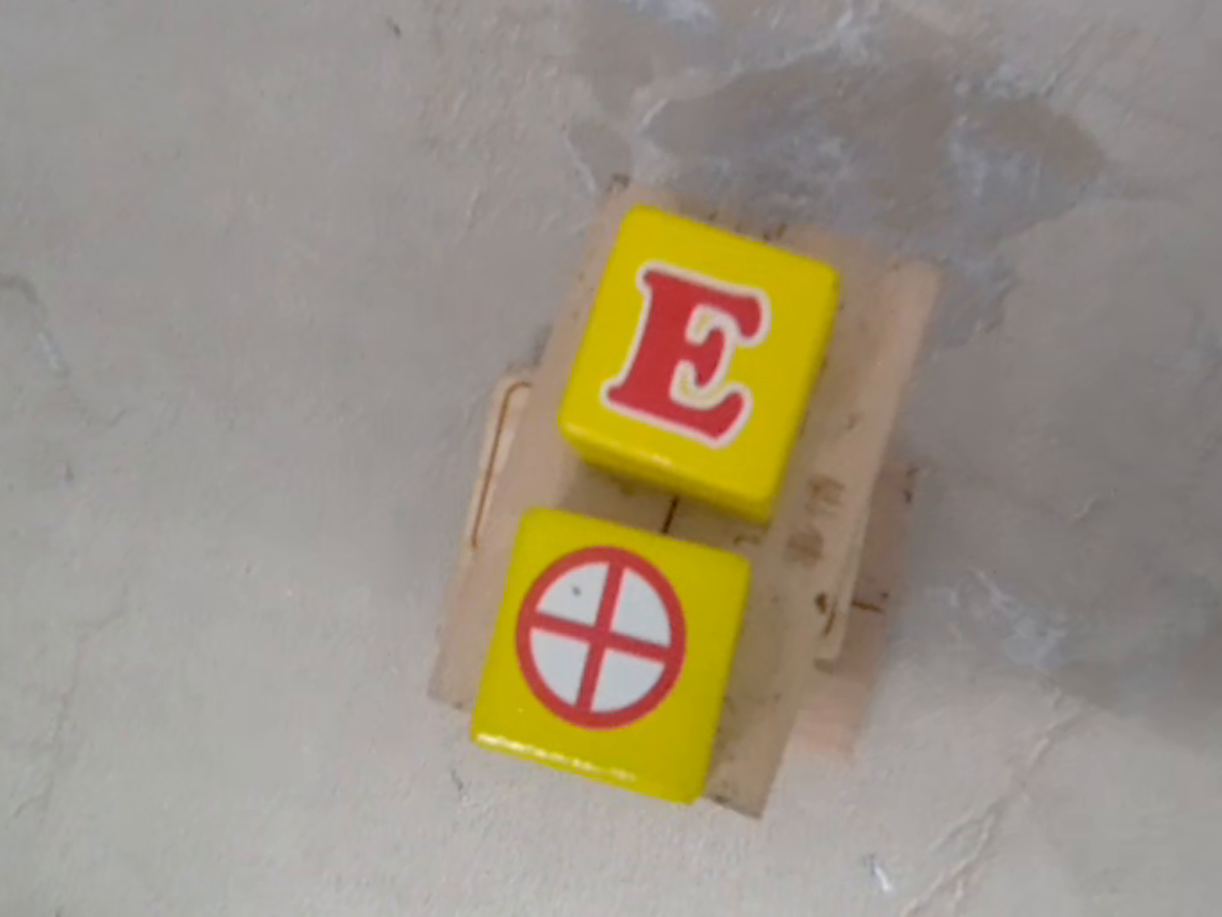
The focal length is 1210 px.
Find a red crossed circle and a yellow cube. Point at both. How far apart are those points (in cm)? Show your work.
Red crossed circle: pixel (597, 635), depth ≈ 14.8 cm
Yellow cube: pixel (704, 344), depth ≈ 14.9 cm
Gap in the image plane ≈ 3.6 cm
Depth gap = 14.9 - 14.8 = 0.1 cm
Total distance = √(gap in the image plane² + depth gap²) = √(3.6² + 0.1²) = 3.6 cm
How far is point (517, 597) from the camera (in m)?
0.150
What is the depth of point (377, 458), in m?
0.236
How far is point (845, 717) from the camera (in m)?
0.205
